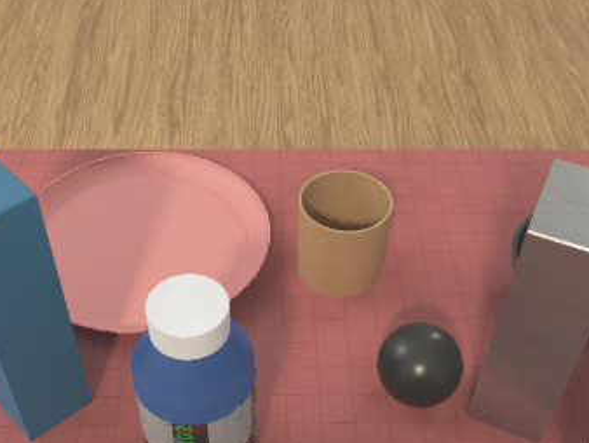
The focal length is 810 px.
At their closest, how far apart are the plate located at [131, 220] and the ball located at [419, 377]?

0.08 m

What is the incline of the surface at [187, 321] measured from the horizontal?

0°

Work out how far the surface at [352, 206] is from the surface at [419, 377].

0.12 m

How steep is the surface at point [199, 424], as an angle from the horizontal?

90°

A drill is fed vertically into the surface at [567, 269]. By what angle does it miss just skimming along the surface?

0°

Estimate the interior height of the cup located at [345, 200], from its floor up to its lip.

0.04 m

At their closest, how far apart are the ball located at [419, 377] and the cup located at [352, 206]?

0.04 m

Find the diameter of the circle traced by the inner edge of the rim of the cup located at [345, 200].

0.05 m

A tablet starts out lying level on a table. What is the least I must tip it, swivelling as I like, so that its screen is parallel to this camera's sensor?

47°

